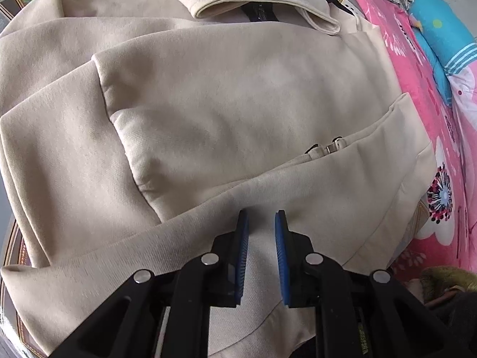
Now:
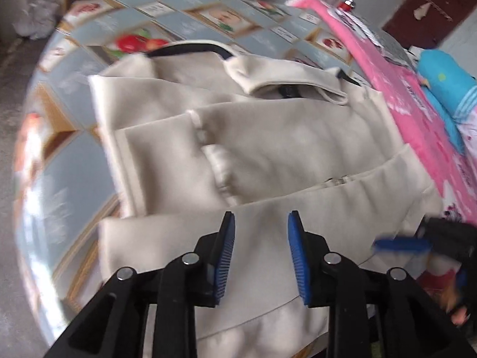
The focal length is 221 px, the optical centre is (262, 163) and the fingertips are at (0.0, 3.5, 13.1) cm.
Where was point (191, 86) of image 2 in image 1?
[110, 17]
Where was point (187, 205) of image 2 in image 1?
[94, 223]
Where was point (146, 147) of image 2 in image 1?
[32, 135]
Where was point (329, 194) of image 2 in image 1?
[315, 169]
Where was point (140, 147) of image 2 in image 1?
[23, 137]
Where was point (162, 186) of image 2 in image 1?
[57, 198]
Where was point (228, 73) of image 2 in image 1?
out of view
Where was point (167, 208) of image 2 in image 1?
[68, 235]
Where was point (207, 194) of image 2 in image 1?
[119, 199]
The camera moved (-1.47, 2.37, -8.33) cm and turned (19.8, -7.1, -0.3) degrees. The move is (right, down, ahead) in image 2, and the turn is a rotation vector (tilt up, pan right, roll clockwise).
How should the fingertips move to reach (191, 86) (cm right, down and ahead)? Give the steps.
Match in image 1: (110, 17)
Lens distortion: too large to triangulate
Depth ≈ 22.5 cm
Right of the camera ≈ -7.8 cm
Down from the camera ≈ -8.5 cm
From the fingertips = (right, down, depth) - fingertips = (-7.8, -8.5, 22.5) - (0.0, 3.5, 13.1) = (-7.8, -12.0, 9.4) cm
Between the fingers? no
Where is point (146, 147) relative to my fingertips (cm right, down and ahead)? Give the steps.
Match in image 1: (32, 135)
Lens distortion: too large to triangulate
Depth ≈ 16.1 cm
Right of the camera ≈ -9.3 cm
Down from the camera ≈ -1.4 cm
From the fingertips = (right, down, depth) - fingertips = (-9.3, -1.4, 16.1) - (0.0, 3.5, 13.1) = (-9.3, -4.9, 3.0) cm
Between the fingers? no
